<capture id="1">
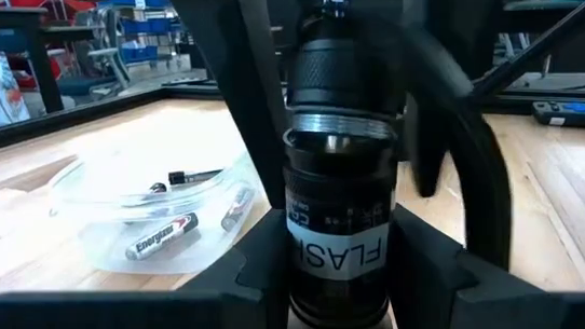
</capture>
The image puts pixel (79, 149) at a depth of 0.365 metres.
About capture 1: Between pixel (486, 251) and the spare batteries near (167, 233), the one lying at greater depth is the spare batteries near (167, 233).
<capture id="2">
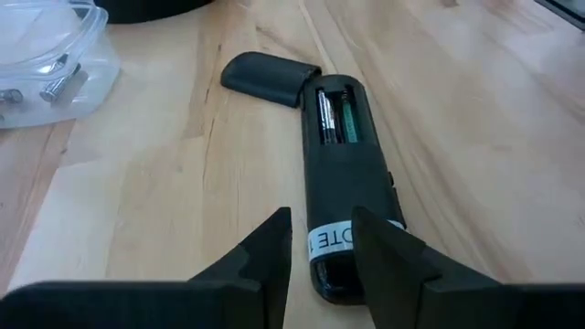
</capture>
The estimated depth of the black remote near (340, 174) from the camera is 0.139 metres.
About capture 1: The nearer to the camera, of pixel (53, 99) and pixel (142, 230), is pixel (142, 230).
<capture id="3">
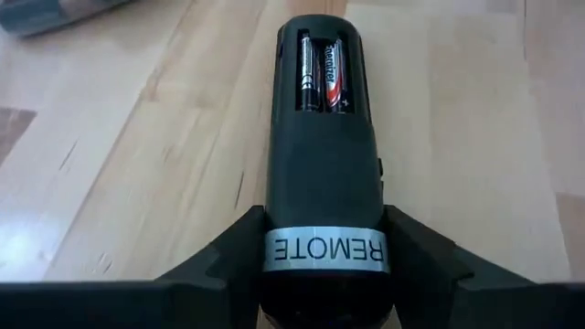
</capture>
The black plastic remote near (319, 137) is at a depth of 0.098 metres.
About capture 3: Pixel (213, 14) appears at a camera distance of 0.166 metres.
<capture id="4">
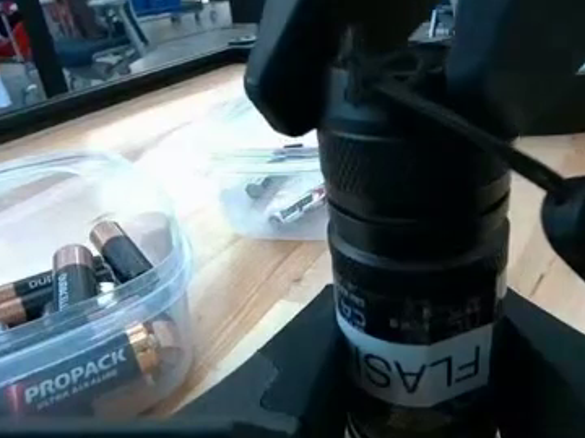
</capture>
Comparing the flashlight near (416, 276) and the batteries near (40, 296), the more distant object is the batteries.
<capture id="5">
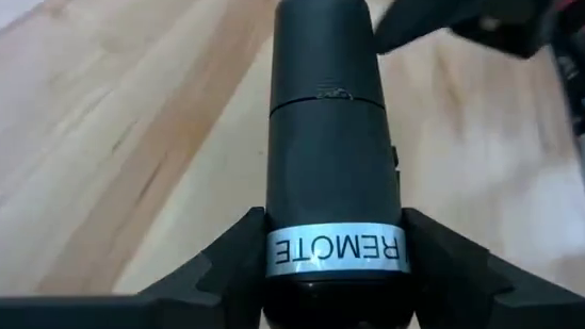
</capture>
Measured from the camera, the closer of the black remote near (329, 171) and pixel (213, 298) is pixel (213, 298).
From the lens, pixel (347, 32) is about 0.117 metres away.
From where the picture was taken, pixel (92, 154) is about 0.138 metres away.
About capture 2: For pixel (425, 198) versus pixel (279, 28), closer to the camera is pixel (425, 198).
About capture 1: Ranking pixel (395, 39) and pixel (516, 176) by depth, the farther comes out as pixel (516, 176).
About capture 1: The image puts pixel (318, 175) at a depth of 0.077 metres.
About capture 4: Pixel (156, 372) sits 0.164 metres from the camera.
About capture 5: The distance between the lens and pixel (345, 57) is 0.111 metres.
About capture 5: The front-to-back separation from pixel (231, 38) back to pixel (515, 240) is 0.061 metres.
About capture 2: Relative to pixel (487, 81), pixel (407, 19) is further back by 0.059 metres.
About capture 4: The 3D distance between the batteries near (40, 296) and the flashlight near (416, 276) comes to 0.181 metres.
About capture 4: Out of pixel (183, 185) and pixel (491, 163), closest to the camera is pixel (491, 163).
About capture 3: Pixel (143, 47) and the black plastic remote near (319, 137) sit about 0.119 metres from each other.
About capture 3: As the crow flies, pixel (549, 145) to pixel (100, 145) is 0.190 metres.
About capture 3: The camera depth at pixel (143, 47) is 0.156 metres.
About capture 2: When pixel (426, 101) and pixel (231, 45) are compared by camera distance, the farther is pixel (231, 45).
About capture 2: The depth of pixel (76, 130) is 0.198 metres.
